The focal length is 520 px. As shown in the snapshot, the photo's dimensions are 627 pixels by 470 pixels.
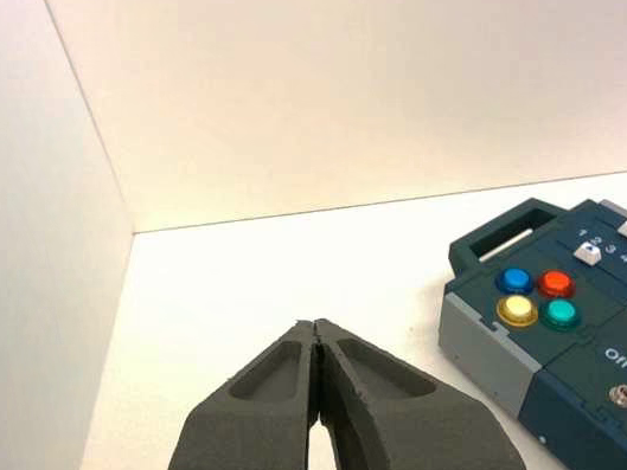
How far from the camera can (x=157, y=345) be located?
570 mm

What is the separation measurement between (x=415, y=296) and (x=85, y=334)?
1.190ft

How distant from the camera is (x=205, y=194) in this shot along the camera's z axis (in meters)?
0.698

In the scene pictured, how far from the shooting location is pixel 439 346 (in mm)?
530

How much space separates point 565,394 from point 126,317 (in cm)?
46.8

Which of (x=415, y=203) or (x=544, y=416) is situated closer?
(x=544, y=416)

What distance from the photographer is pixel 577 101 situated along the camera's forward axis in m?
0.645

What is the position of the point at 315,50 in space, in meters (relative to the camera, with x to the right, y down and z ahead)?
(0.002, -0.206, 0.580)

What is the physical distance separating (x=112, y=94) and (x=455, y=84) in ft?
1.324

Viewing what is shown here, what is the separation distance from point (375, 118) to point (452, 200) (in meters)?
0.157

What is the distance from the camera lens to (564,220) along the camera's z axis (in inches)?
20.85

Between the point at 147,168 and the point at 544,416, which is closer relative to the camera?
the point at 544,416

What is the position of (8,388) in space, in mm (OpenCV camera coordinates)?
(-241, 122, 385)

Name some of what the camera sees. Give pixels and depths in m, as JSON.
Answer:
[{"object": "bottom slider", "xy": [589, 253], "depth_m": 0.487}]

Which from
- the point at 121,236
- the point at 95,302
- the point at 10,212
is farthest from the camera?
the point at 121,236

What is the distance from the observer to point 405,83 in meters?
0.614

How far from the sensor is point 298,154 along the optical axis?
667 mm

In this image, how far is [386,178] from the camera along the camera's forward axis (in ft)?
2.303
